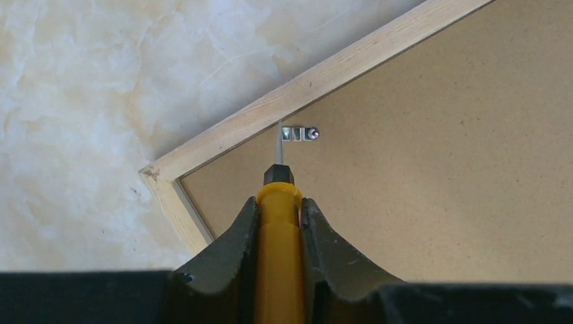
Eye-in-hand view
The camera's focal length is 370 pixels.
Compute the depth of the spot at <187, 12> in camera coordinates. Depth: 217 mm.
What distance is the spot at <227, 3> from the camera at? Its depth is about 213 mm.
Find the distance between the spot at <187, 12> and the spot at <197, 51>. Around 23 mm.
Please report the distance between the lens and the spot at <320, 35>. Somewhere near 208 mm.
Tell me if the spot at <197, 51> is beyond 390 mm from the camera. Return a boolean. false
